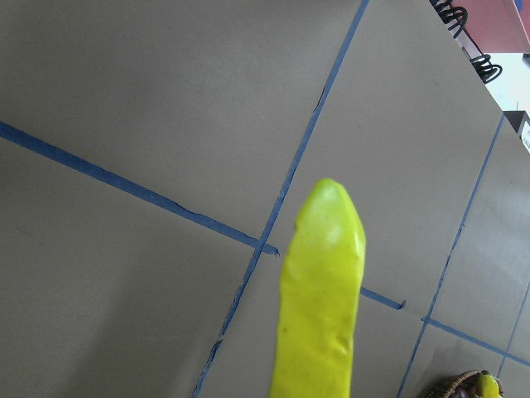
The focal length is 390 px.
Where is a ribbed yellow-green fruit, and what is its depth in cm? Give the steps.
Pixel: (323, 269)
Edge pixels: (280, 286), (358, 295)
Size in pixels = sqrt((358 - 280)**2 + (295 - 286)**2) = 79 px
True size ~ 2.9 cm
Depth = focal length * true size / size in pixels = 390 * 2.9 / 79 = 14.3 cm
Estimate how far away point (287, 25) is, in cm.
40.0
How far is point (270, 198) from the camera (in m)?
0.421
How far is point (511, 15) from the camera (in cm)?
67.0
